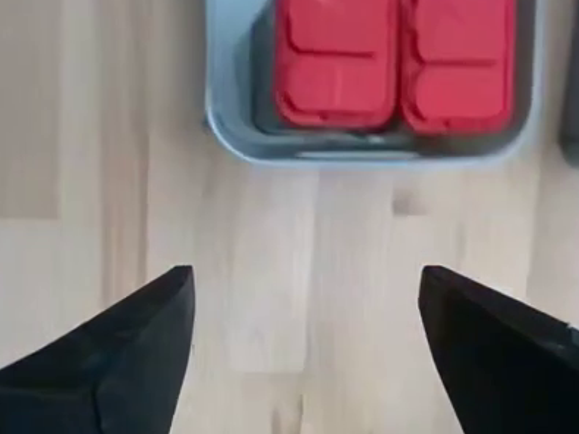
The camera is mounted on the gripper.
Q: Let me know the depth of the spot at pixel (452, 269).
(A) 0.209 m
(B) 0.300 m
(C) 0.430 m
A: B
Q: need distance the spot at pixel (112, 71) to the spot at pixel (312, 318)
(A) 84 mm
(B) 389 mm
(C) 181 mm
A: C
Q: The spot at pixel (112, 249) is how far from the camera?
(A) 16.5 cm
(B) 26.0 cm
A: B
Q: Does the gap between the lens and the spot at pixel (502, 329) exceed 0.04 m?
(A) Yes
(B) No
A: A
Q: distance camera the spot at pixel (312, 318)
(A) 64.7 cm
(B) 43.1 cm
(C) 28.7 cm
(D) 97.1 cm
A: C
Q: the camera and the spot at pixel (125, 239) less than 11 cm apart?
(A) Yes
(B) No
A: B
